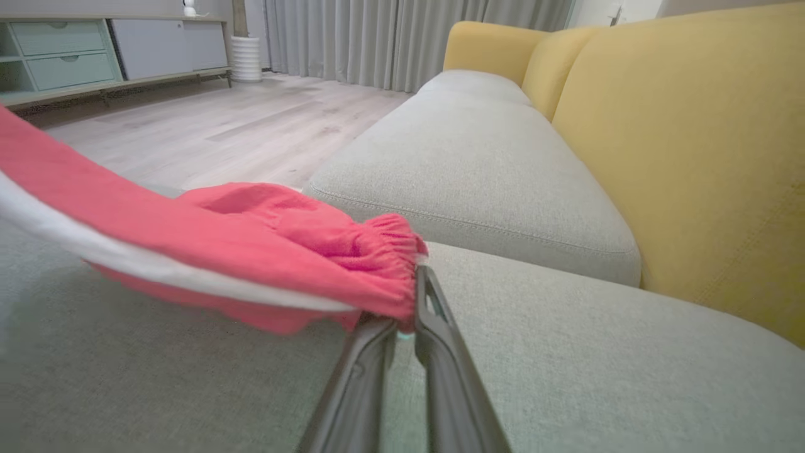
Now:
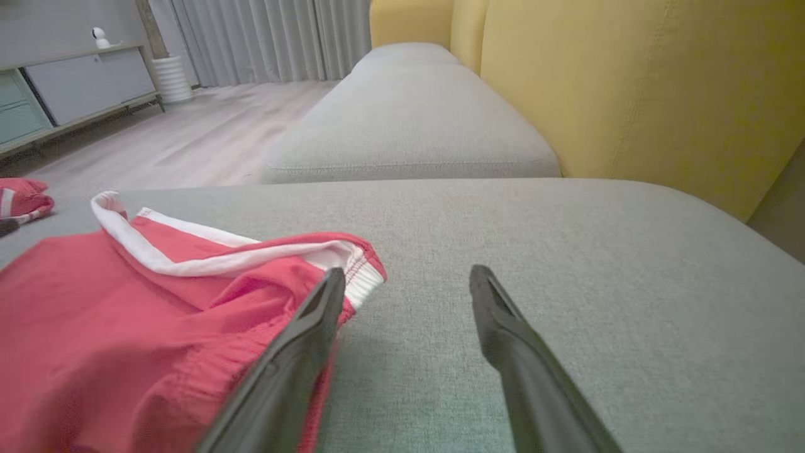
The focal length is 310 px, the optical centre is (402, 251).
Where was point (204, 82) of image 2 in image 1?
[275, 67]
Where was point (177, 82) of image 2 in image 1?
[250, 62]
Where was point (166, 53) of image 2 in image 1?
[246, 32]
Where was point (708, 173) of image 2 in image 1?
out of view
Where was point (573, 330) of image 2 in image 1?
out of view
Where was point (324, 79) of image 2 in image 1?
[389, 89]
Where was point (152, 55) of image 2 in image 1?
[233, 31]
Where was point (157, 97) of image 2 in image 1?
[228, 72]
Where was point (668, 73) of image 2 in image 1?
out of view
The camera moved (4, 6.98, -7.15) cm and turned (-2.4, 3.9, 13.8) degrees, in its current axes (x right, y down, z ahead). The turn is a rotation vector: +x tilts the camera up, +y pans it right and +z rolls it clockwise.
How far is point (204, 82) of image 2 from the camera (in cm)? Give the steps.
Match in image 1: (275, 67)
Lens distortion: small
With the camera's turn undone = (275, 67) rotated by (2.4, -3.9, -13.8) degrees = (201, 83)
Parallax in x = 201 - 204 = -3 px, too small to triangulate
Depth: about 343.0 cm
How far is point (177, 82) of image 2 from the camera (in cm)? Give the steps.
Match in image 1: (250, 62)
Lens distortion: small
With the camera's turn undone = (250, 62) rotated by (2.4, -3.9, -13.8) degrees = (173, 83)
Parallax in x = 173 - 177 = -4 px, too small to triangulate
Depth: about 269.0 cm
